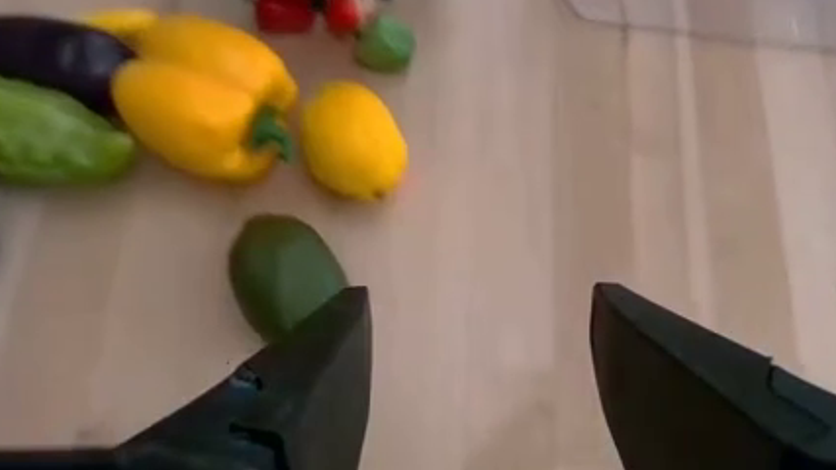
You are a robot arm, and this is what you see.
What gripper opening do I need for the lemon at (353,143), in centimetres? Roughly is fine. Digits only. Answer: 5
